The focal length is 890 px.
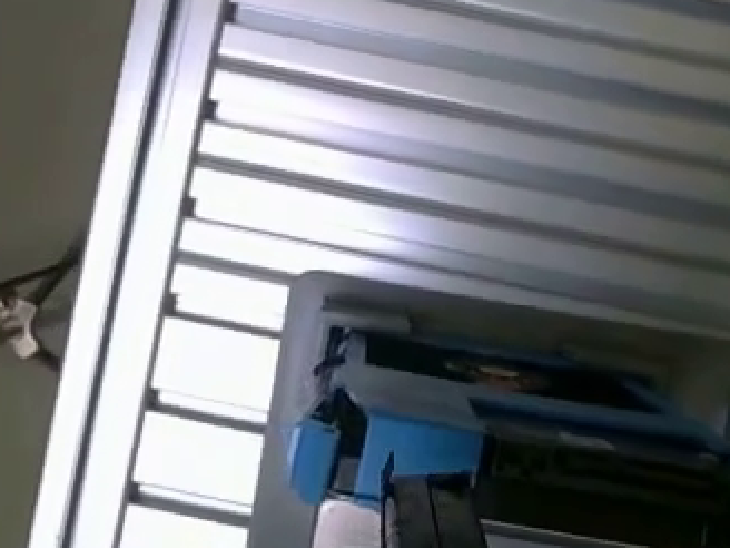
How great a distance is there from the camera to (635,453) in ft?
0.683

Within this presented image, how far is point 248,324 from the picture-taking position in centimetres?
35.5

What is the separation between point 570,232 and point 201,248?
0.147 metres

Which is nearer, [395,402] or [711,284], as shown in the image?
[395,402]

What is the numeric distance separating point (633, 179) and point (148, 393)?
0.212 meters

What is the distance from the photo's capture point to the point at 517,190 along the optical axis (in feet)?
1.148

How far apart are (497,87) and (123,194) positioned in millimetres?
155

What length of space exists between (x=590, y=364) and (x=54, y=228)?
3.139ft

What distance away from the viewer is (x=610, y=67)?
1.135 feet

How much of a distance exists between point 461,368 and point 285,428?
0.092 metres

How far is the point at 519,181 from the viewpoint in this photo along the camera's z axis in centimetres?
35.0

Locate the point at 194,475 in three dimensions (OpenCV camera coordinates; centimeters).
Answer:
(-6.9, 8.1, 35.8)

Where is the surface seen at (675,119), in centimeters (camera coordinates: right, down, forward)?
(12.3, -6.1, 34.7)

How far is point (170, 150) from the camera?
0.349 meters

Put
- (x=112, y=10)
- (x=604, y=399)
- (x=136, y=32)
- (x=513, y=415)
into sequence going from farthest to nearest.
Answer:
1. (x=112, y=10)
2. (x=136, y=32)
3. (x=604, y=399)
4. (x=513, y=415)

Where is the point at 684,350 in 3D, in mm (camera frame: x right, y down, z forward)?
(126, 30, 349)

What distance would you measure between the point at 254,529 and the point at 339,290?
10.0 centimetres

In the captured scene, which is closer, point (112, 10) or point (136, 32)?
point (136, 32)

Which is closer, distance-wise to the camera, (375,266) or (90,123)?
(375,266)

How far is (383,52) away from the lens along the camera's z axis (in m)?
0.348

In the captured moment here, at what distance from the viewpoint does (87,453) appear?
359 millimetres

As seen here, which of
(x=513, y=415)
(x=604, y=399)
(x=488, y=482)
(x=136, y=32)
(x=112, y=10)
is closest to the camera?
(x=488, y=482)

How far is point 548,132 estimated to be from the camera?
34.8cm
